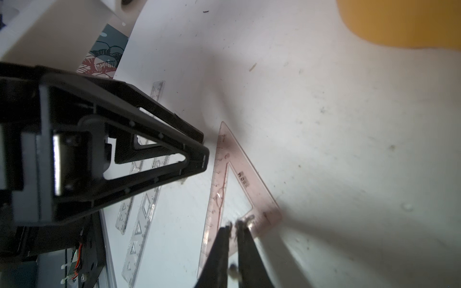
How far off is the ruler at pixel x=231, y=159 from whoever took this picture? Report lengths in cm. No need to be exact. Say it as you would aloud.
Thirteen centimetres.
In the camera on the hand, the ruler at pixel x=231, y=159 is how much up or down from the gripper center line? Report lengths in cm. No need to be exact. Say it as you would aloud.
Up two centimetres.
